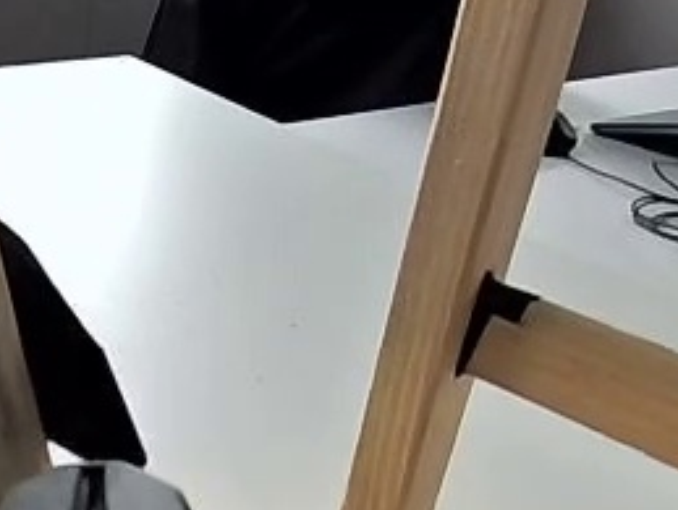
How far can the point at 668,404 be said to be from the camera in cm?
20.8

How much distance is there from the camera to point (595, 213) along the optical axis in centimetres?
73.2

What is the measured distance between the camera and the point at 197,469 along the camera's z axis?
346 millimetres

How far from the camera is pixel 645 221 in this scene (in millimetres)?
737

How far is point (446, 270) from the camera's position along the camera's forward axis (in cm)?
21.5

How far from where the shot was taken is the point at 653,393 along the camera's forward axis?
210 mm

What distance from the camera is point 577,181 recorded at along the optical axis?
2.623 feet
